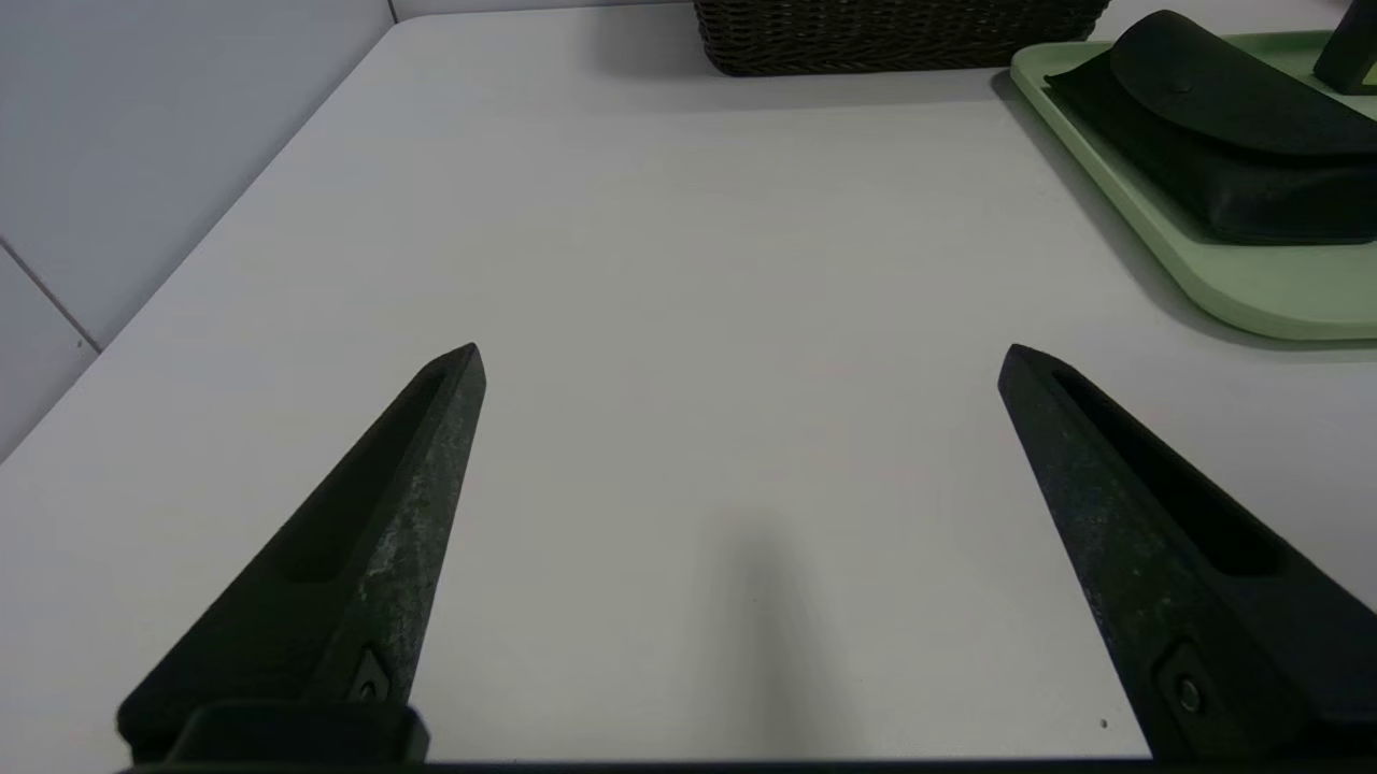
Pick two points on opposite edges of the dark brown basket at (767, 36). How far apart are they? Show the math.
True size ≈ 23.0 cm
Opposite edges: (701, 37), (1084, 37)
Size in pixels = 1084 − 701 = 383 px
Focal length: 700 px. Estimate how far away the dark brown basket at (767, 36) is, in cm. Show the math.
Distance = focal length × true size ÷ size in pixels = 700 × 23.0 ÷ 383 = 42.0 cm
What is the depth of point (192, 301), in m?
0.303
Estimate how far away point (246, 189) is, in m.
0.379
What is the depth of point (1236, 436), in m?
0.220
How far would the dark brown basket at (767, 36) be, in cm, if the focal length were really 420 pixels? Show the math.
Distance = focal length × true size ÷ size in pixels = 420 × 23.0 ÷ 383 = 25.2 cm
